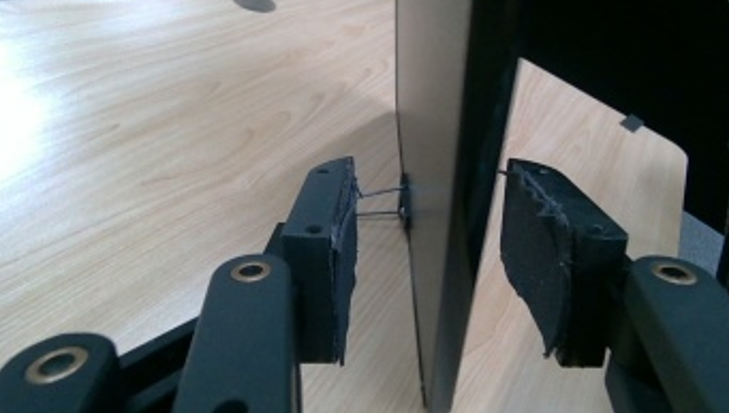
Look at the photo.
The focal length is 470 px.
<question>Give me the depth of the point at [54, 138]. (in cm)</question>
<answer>31.6cm</answer>
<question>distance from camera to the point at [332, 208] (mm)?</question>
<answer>86mm</answer>
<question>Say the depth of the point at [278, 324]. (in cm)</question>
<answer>6.3cm</answer>
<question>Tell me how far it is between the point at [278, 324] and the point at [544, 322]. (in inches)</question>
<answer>2.1in</answer>
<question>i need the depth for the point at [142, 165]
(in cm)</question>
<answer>32.0cm</answer>
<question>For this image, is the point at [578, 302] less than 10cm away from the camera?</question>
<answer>Yep</answer>
